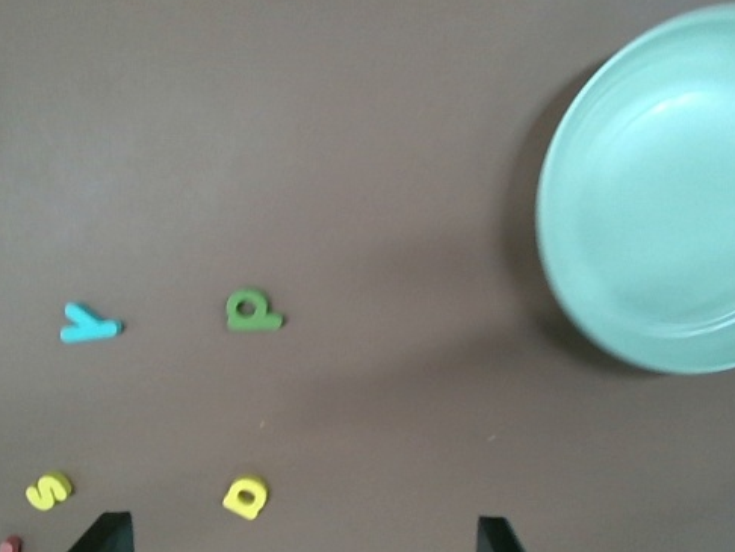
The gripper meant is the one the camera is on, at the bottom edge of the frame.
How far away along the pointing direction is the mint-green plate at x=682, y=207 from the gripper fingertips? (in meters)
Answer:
The mint-green plate at x=682, y=207 lies ahead of the gripper tips, along the gripper axis, by 0.19m.
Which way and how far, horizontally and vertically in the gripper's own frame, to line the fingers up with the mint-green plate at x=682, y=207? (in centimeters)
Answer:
To center the mint-green plate at x=682, y=207 on the tool axis, the gripper moves 21cm right and 10cm up.
